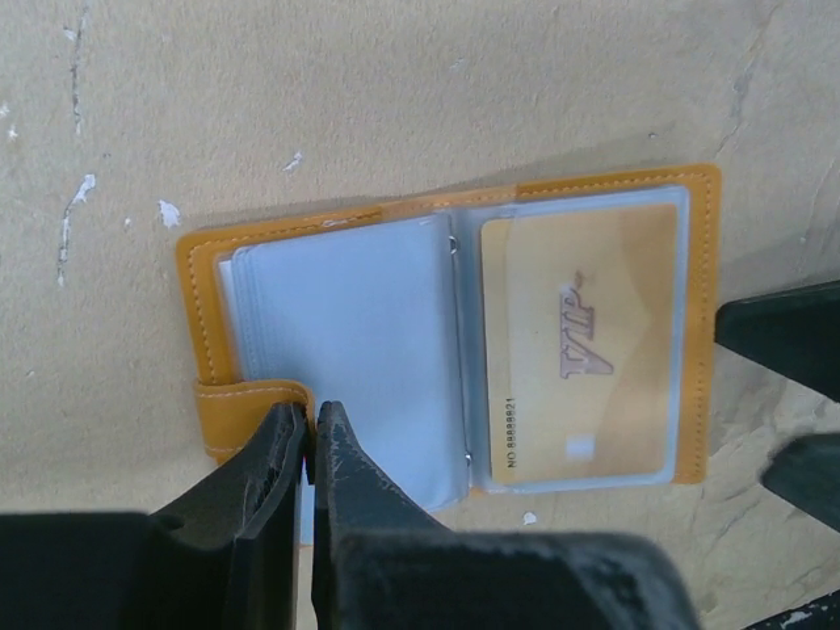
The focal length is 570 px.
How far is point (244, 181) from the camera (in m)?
0.154
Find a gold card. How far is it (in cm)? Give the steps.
Pixel: (578, 269)
Endpoints: (485, 348), (673, 339)
Apparent size = √((673 - 485)² + (348 - 339)²) = 188 px
Physical size ≈ 5.6 cm
Depth = focal length · physical size / apparent size = 570 · 5.6 / 188 = 17.0 cm
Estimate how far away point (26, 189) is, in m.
0.142
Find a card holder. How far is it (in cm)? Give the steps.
Pixel: (494, 314)
Endpoints: (198, 374), (711, 322)
Apparent size = √((711 - 198)² + (374 - 322)²) = 516 px
Physical size ≈ 15.3 cm
Depth = focal length · physical size / apparent size = 570 · 15.3 / 516 = 16.9 cm
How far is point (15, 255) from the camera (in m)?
0.145
